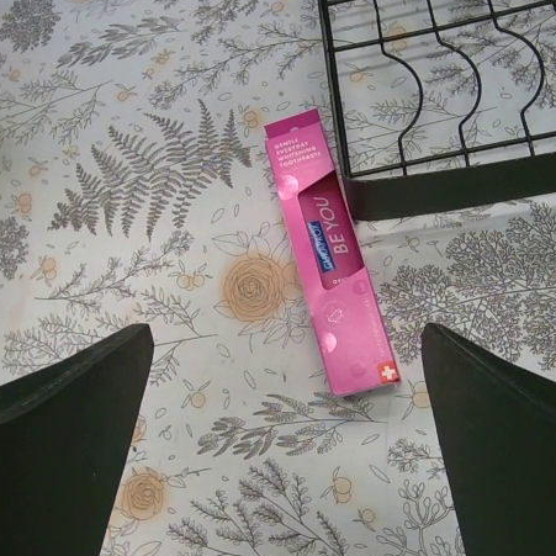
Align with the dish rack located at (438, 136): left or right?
Right
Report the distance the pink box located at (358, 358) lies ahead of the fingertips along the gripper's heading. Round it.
2in
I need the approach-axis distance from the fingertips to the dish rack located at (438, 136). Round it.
7in
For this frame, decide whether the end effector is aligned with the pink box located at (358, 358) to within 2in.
No
